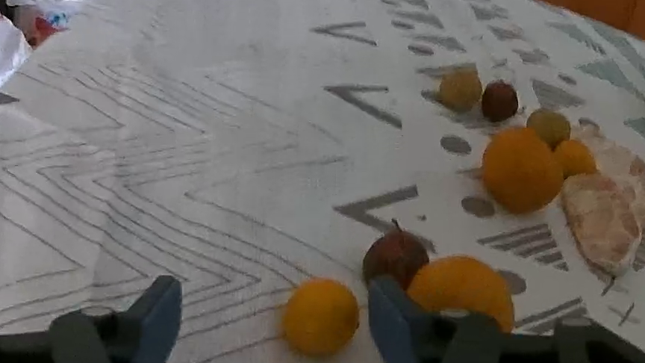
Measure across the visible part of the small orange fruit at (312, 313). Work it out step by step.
Physical size ≈ 2.7 cm
Opposite edges: (288, 302), (353, 334)
Size in pixels = √((353 - 288)² + (334 - 302)²) = 72 px
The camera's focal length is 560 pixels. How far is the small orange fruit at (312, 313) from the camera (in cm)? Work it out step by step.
Depth = focal length × physical size / size in pixels = 560 × 2.7 / 72 = 21.0 cm
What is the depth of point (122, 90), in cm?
35.5
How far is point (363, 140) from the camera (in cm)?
32.6
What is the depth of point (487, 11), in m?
0.58
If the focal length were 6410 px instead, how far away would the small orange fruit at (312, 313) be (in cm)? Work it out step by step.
Depth = focal length × physical size / size in pixels = 6410 × 2.7 / 72 = 240.4 cm
